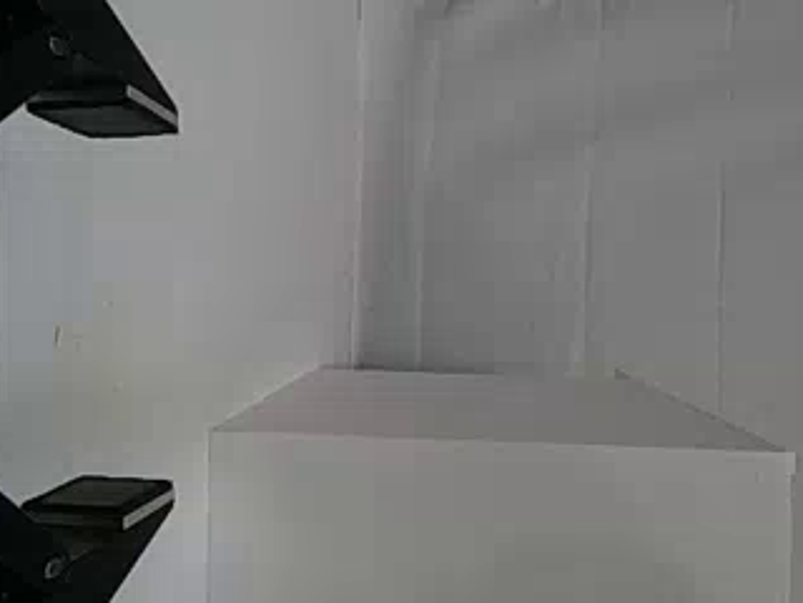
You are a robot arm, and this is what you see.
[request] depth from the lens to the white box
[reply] 0.379 metres
